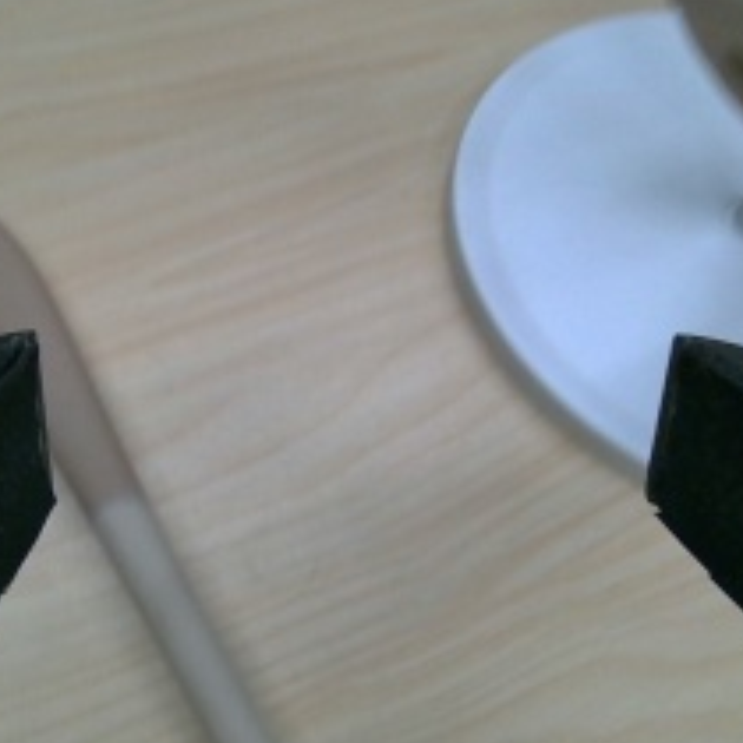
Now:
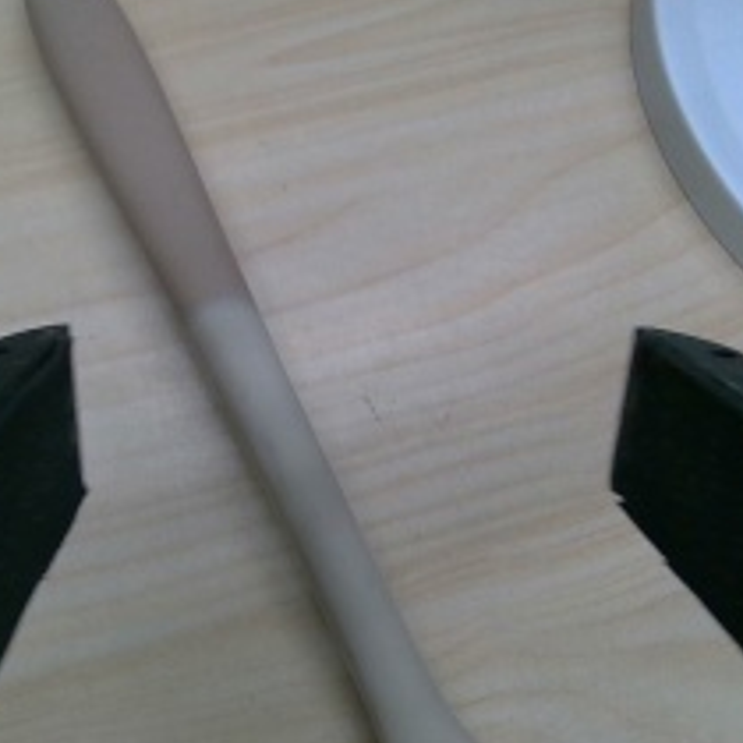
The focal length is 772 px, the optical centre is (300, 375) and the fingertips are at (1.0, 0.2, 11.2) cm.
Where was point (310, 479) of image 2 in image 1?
[194, 641]
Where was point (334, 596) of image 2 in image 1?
[220, 734]
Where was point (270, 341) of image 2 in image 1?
[159, 525]
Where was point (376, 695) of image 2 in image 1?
out of view
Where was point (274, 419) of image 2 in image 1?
[163, 594]
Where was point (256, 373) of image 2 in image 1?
[148, 555]
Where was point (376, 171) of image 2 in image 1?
[244, 369]
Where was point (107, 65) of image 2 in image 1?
[18, 309]
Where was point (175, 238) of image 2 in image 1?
[77, 451]
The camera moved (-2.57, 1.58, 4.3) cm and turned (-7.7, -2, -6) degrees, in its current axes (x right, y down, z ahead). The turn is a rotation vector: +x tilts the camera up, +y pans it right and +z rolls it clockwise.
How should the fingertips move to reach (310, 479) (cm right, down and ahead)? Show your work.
In image 1: (194, 641)
Lens distortion: small
Without the rotation = (194, 641) rotated by (7.7, 2, 6) degrees = (204, 518)
Disparity in x = 204 - 310 = -106 px
Pixels from centre = 204 - 300 = -96 px
Depth = (focal length * move right - pixels from centre * move ahead) / disparity = (772 * (-2.57) - (-96) * 4.3) / (-106) = (-1984.04 - (-412.8)) / (-106) = -1571.24 / (-106) = 14.8 cm
Right of the camera = (x - centre x) * depth / focal length = (310 - 300) * 14.8 / 772 = 0.2 cm
Down from the camera = (y - centre y) * depth / focal length = (479 - 375) * 14.8 / 772 = 2.0 cm
From the fingertips = (right, down, depth) - fingertips = (0.2, 2.0, 14.8) - (1.0, 0.2, 11.2) = (-0.8, 1.8, 3.6) cm
Between the fingers? no
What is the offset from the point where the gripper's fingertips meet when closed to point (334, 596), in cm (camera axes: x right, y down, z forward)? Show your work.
In image 1: (220, 734)
Lens distortion: small
Without the rotation = (220, 734) rotated by (7.7, 2, 6) degrees = (221, 605)
Disparity in x = 221 - 334 = -113 px
Pixels from centre = 221 - 300 = -79 px
Depth = (focal length * move right - pixels from centre * move ahead) / disparity = (772 * (-2.57) - (-79) * 4.3) / (-113) = (-1984.04 - (-339.7)) / (-113) = -1644.34 / (-113) = 14.6 cm
Right of the camera = (x - centre x) * depth / focal length = (334 - 300) * 14.6 / 772 = 0.6 cm
Down from the camera = (y - centre y) * depth / focal length = (596 - 375) * 14.6 / 772 = 4.2 cm
From the fingertips = (right, down, depth) - fingertips = (0.6, 4.2, 14.6) - (1.0, 0.2, 11.2) = (-0.4, 4.0, 3.4) cm
Between the fingers? no
